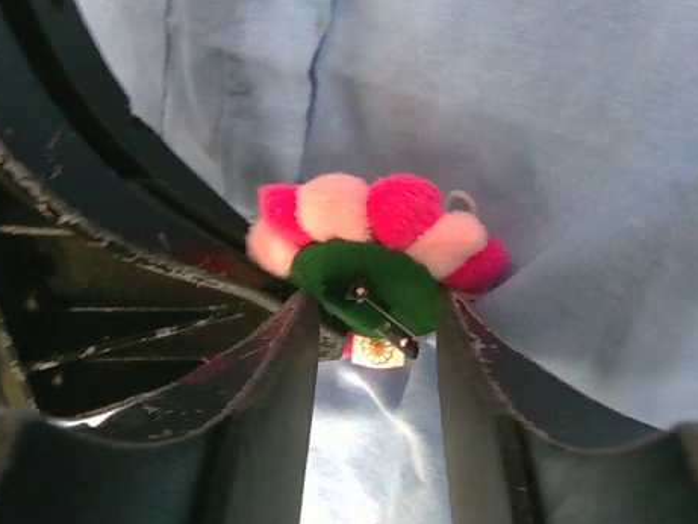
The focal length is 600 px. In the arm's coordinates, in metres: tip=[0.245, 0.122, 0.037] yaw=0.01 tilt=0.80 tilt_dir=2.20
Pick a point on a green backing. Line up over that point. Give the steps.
Green backing: at (361, 277)
Where the gripper would land: (375, 300)
Offset right in the image ~ -0.002 m
Offset up in the image ~ 0.008 m
Image right, in the arm's axes = (cos(yaw), sin(yaw)) = (cos(0.01), sin(0.01)) = (1.000, 0.010)
Image up, in the arm's axes = (-sin(yaw), cos(yaw)) = (-0.010, 1.000)
Move = offset right * image right + offset up * image up = -0.002 * (1.000, 0.010) + 0.008 * (-0.010, 1.000) = (-0.002, 0.008) m
Target = tip + move = (0.245, 0.122) + (-0.002, 0.008) = (0.243, 0.130) m
Distance to move = sqrt((-0.002)**2 + 0.008**2) = 0.008 m
Lined up before moving (within 0.02 m)? 0.008 < 0.02, so yes
